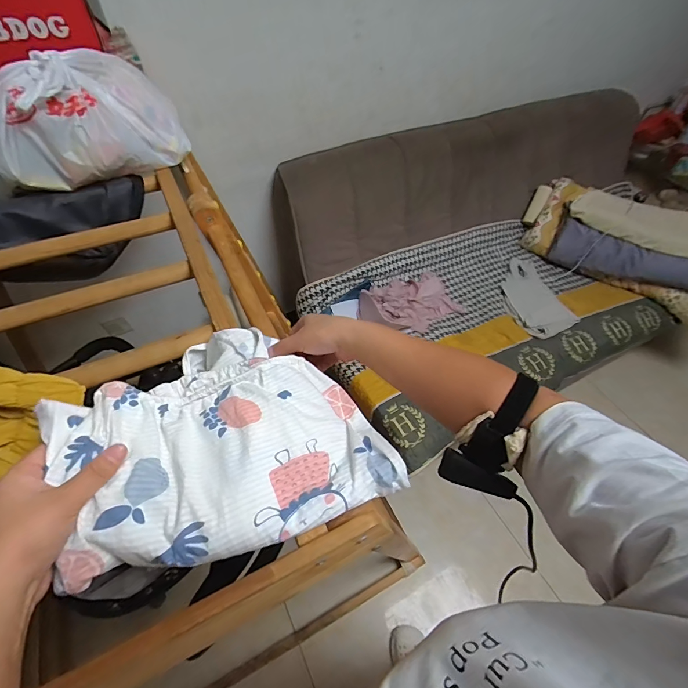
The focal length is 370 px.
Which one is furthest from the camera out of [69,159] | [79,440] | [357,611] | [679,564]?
[357,611]

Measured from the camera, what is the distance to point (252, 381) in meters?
0.390

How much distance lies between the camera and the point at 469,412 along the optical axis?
1.145 feet

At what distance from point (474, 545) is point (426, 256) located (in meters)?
1.197

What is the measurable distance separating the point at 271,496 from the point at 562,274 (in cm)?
186.4

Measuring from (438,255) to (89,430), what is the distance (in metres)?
1.608

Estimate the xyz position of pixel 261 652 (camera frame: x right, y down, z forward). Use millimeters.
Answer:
(-239, 900, 1067)

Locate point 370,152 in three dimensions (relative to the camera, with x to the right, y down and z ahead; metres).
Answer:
(0.098, -0.696, 1.329)

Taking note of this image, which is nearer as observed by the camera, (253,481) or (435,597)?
(253,481)

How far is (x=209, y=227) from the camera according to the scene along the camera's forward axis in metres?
0.646

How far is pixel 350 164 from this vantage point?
1368mm

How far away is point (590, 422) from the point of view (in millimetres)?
289

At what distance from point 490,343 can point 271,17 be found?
131.9 centimetres

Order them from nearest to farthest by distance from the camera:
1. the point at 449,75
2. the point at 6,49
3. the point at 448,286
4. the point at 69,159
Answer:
the point at 69,159 < the point at 6,49 < the point at 449,75 < the point at 448,286

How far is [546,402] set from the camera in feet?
1.066

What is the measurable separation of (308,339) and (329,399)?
0.074 m

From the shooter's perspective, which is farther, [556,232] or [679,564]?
[556,232]

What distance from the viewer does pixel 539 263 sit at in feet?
5.892

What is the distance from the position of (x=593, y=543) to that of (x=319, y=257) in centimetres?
125.9

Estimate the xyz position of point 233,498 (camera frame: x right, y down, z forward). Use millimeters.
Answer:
(-92, 128, 305)

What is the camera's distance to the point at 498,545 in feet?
4.392

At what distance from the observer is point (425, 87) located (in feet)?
4.431

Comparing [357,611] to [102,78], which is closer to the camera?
[102,78]
